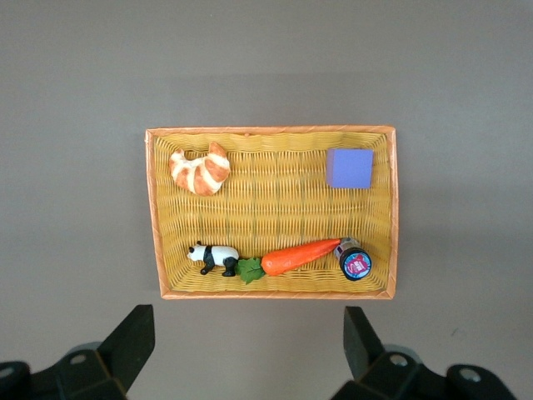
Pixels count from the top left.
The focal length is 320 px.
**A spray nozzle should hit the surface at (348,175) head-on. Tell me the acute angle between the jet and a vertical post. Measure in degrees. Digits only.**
1

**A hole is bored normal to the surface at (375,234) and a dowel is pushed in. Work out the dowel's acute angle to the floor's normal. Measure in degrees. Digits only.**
61

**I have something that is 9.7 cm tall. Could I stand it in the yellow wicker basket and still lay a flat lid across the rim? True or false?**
false

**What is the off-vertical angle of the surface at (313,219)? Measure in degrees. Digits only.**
89

